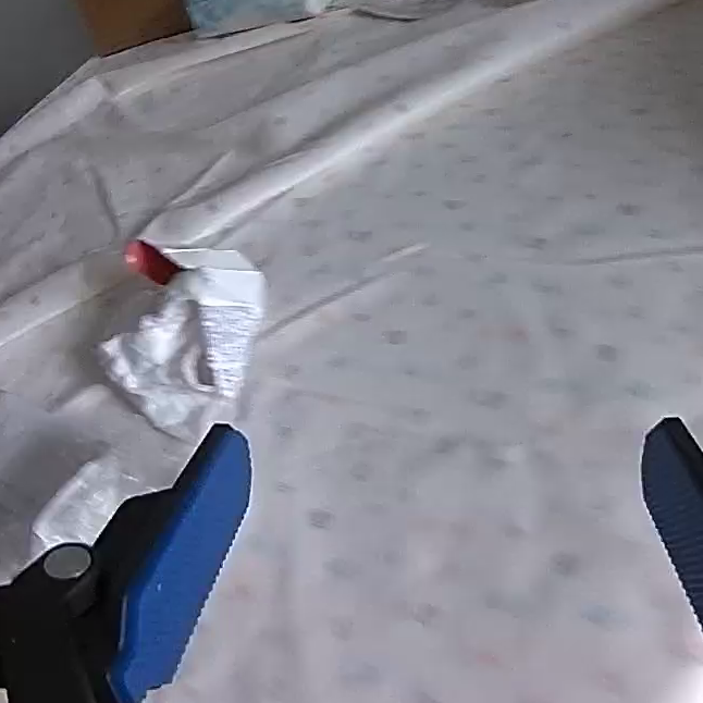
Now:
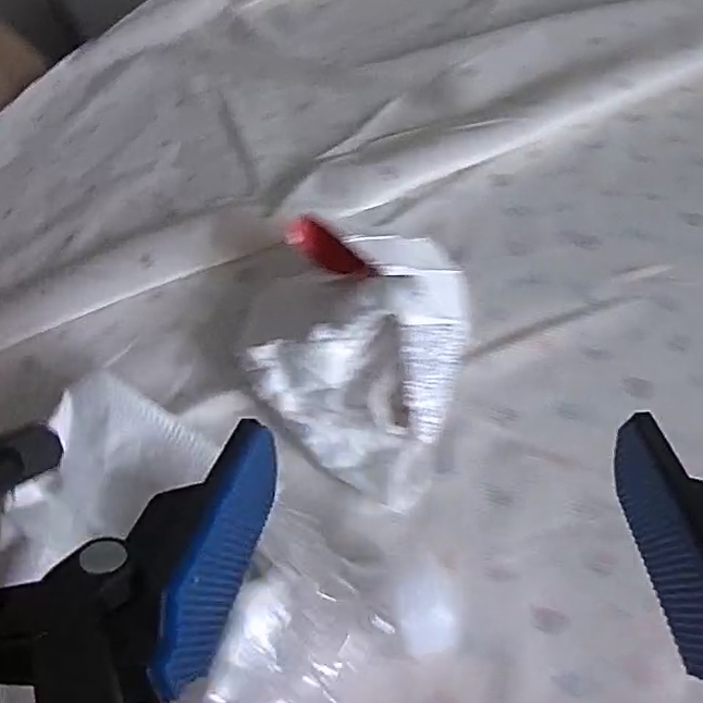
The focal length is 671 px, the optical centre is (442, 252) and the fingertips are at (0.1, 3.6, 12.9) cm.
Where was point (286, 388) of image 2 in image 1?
[128, 370]
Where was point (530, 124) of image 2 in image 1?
[325, 153]
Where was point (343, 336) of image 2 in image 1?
[162, 322]
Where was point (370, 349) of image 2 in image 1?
[184, 330]
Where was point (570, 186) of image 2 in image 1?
[355, 196]
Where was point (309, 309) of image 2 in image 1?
[144, 311]
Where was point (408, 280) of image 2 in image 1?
[202, 270]
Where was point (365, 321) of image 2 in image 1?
[174, 307]
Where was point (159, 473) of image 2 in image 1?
[43, 455]
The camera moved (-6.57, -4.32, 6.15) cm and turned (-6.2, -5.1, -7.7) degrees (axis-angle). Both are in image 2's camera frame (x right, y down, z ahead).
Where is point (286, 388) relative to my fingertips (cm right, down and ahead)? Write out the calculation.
Same point in image 1: (128, 370)
Lens distortion: large, but it mostly cancels out here
Without the rotation = (128, 370) rotated by (6.2, 5.1, 7.7) degrees = (193, 256)
Shift in y = 256 - 388 = -132 px
Pixels from centre = 256 - 252 = 4 px
Depth = (focal length × move down - pixels from centre × move ahead) / shift = (671 × (-4.32) - 4 × 6.15) / (-132) = (-2898.72 - 24.6) / (-132) = -2923.32 / (-132) = 22.1 cm
Right of the camera ≈ -5.3 cm
Down from the camera ≈ 4.6 cm
Offset = (right, down, depth) - fingertips = (-5.3, 4.6, 22.1) - (0.1, 3.6, 12.9) = (-5.4, 1.0, 9.2) cm
Between the fingers? no
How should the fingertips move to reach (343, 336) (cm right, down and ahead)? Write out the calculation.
Same point in image 1: (162, 322)
Lens distortion: large, but it mostly cancels out here
Without the rotation = (162, 322) rotated by (6.2, 5.1, 7.7) degrees = (229, 215)
Shift in y = 215 - 336 = -121 px
Pixels from centre = 215 - 252 = -37 px
Depth = (focal length × move down - pixels from centre × move ahead) / shift = (671 × (-4.32) - (-37) × 6.15) / (-121) = (-2898.72 - (-227.55)) / (-121) = -2671.17 / (-121) = 22.1 cm
Right of the camera = (x - centre x) × depth / focal length = (343 - 442) × 22.1 / 671 = -3.3 cm
Down from the camera = (y - centre y) × depth / focal length = (336 - 252) × 22.1 / 671 = 2.8 cm
Offset = (right, down, depth) - fingertips = (-3.3, 2.8, 22.1) - (0.1, 3.6, 12.9) = (-3.4, -0.8, 9.2) cm
Between the fingers? no
